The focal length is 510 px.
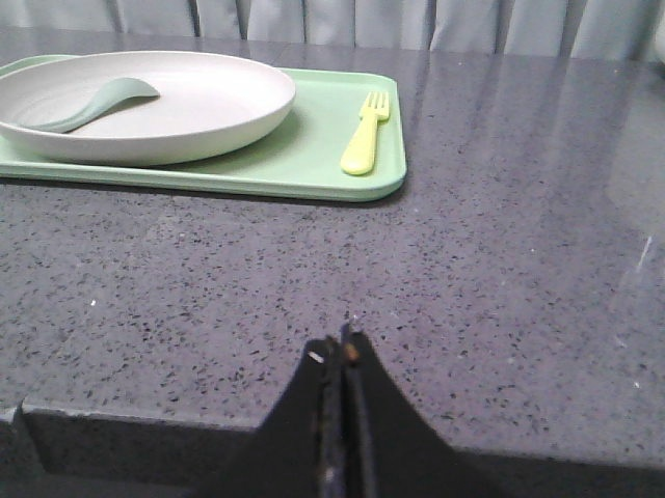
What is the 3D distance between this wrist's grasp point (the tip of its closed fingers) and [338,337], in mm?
95

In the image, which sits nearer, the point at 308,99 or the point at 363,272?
the point at 363,272

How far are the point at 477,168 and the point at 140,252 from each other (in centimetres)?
23.3

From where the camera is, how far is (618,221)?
0.998 ft

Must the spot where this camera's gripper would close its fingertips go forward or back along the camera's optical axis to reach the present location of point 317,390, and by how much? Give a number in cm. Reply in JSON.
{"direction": "back", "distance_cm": 2.8}

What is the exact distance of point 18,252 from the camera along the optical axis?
0.26 metres

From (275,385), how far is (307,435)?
0.385 feet

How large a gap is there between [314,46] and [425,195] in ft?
1.51

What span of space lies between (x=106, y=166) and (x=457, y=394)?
0.25 metres

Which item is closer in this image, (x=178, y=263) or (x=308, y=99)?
(x=178, y=263)

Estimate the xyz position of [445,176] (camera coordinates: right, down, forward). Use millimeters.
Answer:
(79, -41, 350)

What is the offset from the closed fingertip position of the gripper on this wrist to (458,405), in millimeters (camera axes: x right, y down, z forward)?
(43, 28, 67)

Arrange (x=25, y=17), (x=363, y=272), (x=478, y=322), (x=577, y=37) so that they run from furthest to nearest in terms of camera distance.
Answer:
1. (x=25, y=17)
2. (x=577, y=37)
3. (x=363, y=272)
4. (x=478, y=322)

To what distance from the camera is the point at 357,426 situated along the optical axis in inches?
3.07

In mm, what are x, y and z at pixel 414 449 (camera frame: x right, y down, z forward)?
(12, 29, 71)

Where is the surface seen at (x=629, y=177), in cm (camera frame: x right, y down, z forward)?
(20.9, -4.1, 35.9)

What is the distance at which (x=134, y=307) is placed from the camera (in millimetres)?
223

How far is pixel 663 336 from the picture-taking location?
0.720ft

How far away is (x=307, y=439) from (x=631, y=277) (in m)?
0.24

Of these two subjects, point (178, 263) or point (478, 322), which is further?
point (178, 263)

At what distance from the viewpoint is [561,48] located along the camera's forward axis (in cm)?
70.9

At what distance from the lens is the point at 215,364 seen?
196 millimetres

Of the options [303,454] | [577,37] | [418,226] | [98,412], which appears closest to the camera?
[303,454]

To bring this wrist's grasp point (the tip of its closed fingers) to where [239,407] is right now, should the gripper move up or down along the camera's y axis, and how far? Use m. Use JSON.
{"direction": "down", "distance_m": 0.028}

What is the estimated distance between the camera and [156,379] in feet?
0.62

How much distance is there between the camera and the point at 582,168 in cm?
37.1

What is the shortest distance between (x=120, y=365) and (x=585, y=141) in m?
0.38
